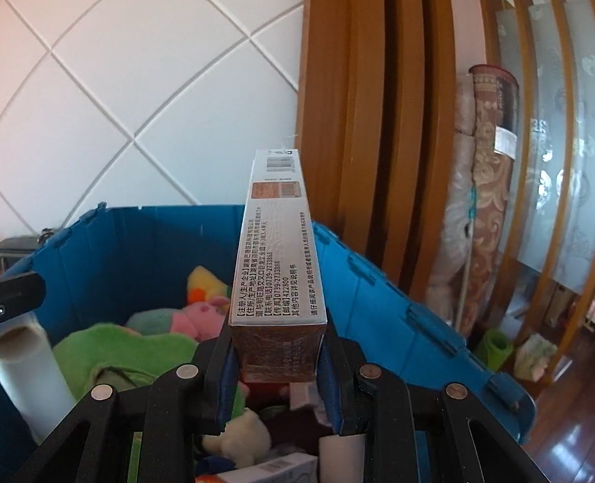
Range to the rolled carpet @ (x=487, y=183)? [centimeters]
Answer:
Approximately 81.9 cm
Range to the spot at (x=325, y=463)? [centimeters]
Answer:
Approximately 19.7 cm
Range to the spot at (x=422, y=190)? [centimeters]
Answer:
Approximately 78.9 cm
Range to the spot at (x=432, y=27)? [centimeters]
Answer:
Approximately 61.8 cm
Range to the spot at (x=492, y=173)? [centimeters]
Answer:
Approximately 80.3 cm
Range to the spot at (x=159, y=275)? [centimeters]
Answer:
Approximately 54.2 cm
